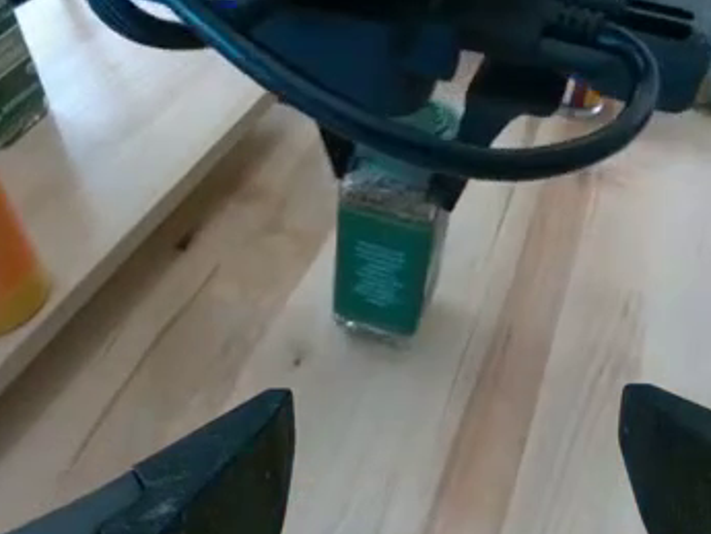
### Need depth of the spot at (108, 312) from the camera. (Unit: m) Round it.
About 0.34 metres.

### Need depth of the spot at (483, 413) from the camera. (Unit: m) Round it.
About 0.30 metres.

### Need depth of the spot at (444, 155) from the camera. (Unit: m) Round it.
About 0.15 metres.

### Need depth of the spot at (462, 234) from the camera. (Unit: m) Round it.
About 0.38 metres.

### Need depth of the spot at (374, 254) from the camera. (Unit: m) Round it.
About 0.28 metres.

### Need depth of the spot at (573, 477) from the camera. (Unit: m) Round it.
About 0.27 metres.

